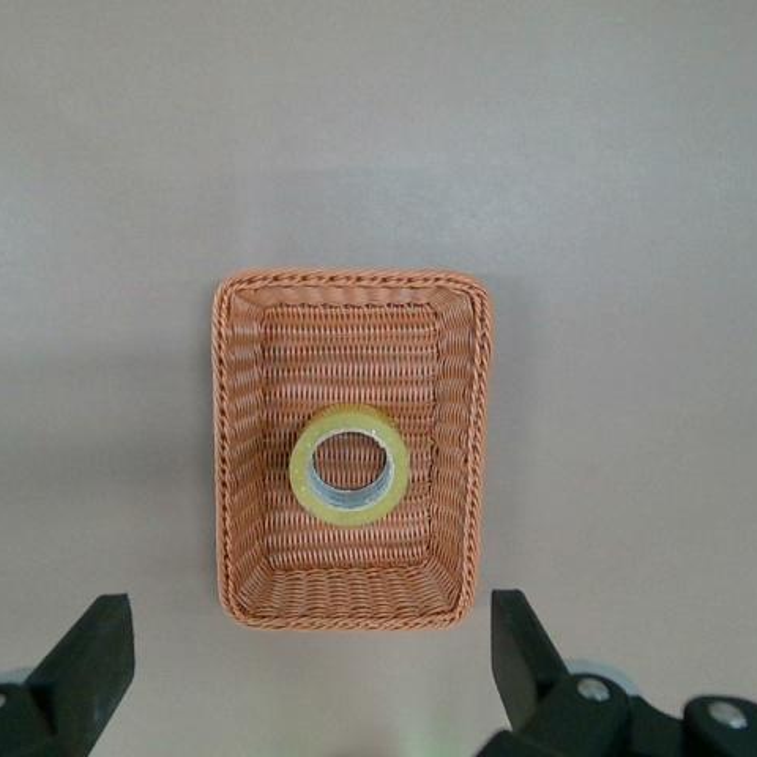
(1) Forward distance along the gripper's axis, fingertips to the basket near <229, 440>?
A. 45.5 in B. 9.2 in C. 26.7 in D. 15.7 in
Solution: D.
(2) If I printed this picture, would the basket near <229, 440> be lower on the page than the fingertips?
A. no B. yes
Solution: A.
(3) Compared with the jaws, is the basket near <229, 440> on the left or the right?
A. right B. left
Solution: B.
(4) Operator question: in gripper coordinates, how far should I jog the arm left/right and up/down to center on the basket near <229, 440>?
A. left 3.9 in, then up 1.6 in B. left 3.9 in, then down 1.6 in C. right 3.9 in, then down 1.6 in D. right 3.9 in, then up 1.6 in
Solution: B.
